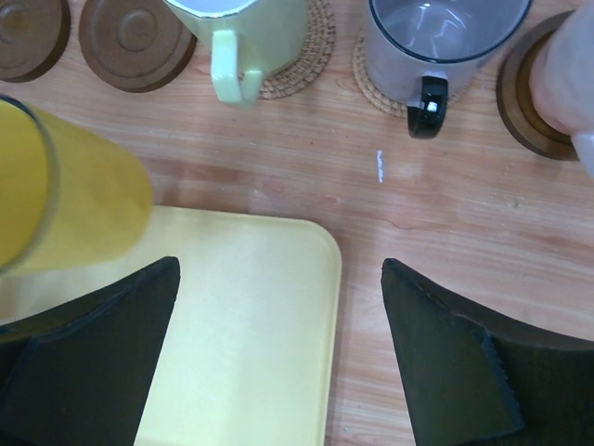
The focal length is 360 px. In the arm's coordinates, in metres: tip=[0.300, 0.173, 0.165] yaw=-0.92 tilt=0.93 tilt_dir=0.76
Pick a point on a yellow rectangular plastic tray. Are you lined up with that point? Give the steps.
Yellow rectangular plastic tray: pixel (242, 380)
Going straight down, the gripper lands at: (312, 254)
Gap right in the image ≈ -0.059 m
Gap up in the image ≈ -0.106 m
Image right, in the arm's axes = (cos(yaw), sin(yaw)) = (cos(-0.92), sin(-0.92)) = (0.606, -0.796)
Image up, in the arm's axes = (-sin(yaw), cos(yaw)) = (0.796, 0.606)
Move = gap right × image right + gap up × image up = -0.059 × (0.606, -0.796) + (-0.106) × (0.796, 0.606) = (-0.120, -0.017) m
Goal = tip + move = (0.300, 0.173) + (-0.120, -0.017) = (0.180, 0.156) m
Length of the move = √((-0.120)² + (-0.017)²) = 0.121 m
Lined up (within 0.02 m)? 0.121 ≥ 0.02, so no
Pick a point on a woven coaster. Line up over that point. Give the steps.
Woven coaster: pixel (291, 79)
Going straight down, the gripper lands at: (312, 254)
Gap right in the image ≈ -0.015 m
Gap up in the image ≈ 0.145 m
Image right, in the arm's axes = (cos(yaw), sin(yaw)) = (cos(-0.92), sin(-0.92)) = (0.606, -0.796)
Image up, in the arm's axes = (-sin(yaw), cos(yaw)) = (0.796, 0.606)
Move = gap right × image right + gap up × image up = -0.015 × (0.606, -0.796) + 0.145 × (0.796, 0.606) = (0.106, 0.100) m
Goal = tip + move = (0.300, 0.173) + (0.106, 0.100) = (0.406, 0.273) m
Length of the move = √(0.106² + 0.100²) = 0.146 m
Lined up before the move (within 0.02 m)? 0.146 ≥ 0.02, so no
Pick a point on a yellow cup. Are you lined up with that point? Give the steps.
Yellow cup: pixel (77, 192)
Going straight down, the gripper lands at: (312, 254)
Gap right in the image ≈ -0.103 m
Gap up in the image ≈ 0.035 m
Image right, in the arm's axes = (cos(yaw), sin(yaw)) = (cos(-0.92), sin(-0.92)) = (0.606, -0.796)
Image up, in the arm's axes = (-sin(yaw), cos(yaw)) = (0.796, 0.606)
Move = gap right × image right + gap up × image up = -0.103 × (0.606, -0.796) + 0.035 × (0.796, 0.606) = (-0.035, 0.103) m
Goal = tip + move = (0.300, 0.173) + (-0.035, 0.103) = (0.265, 0.276) m
Length of the move = √((-0.035)² + 0.103²) = 0.109 m
Lined up (within 0.02 m)? 0.109 ≥ 0.02, so no
